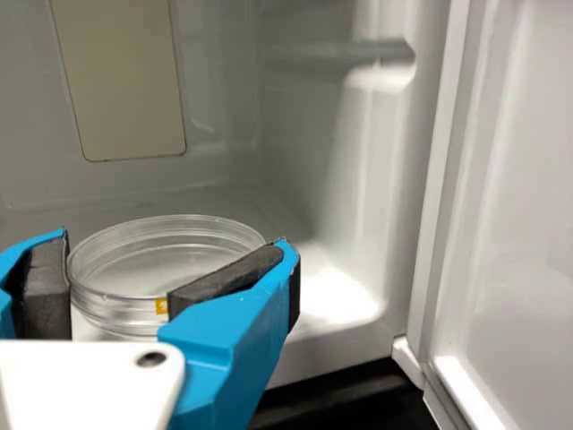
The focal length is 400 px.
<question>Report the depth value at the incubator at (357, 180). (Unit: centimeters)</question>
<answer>25.2 centimeters</answer>
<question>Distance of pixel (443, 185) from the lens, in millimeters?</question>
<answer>186 millimeters</answer>
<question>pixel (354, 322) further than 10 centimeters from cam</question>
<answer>Yes</answer>
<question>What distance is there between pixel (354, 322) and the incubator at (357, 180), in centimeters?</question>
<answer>8.7 centimeters</answer>
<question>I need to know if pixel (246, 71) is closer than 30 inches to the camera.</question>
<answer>Yes</answer>
